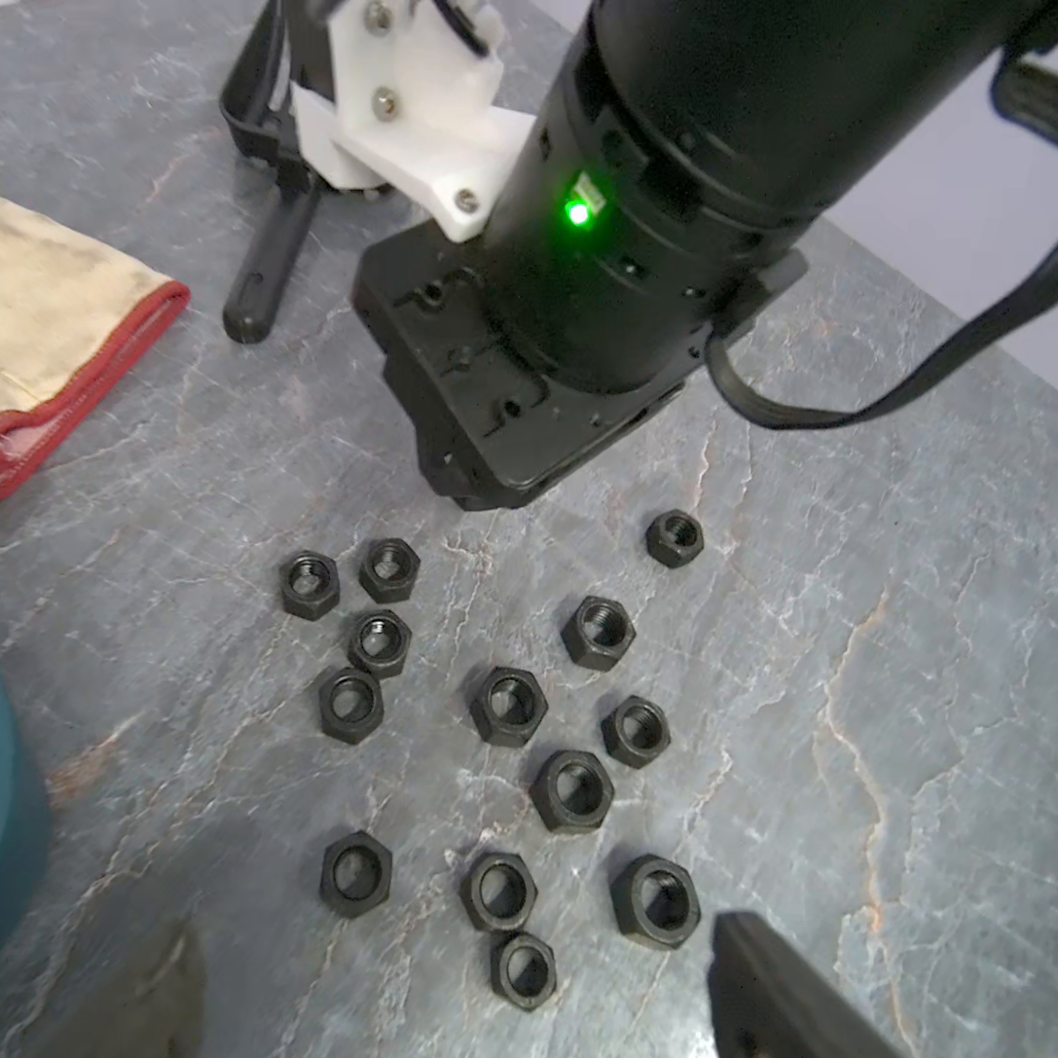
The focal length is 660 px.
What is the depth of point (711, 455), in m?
0.321
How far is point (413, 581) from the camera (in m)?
0.248
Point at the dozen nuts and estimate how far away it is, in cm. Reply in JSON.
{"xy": [510, 706], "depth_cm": 23.9}
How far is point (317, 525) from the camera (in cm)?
26.3
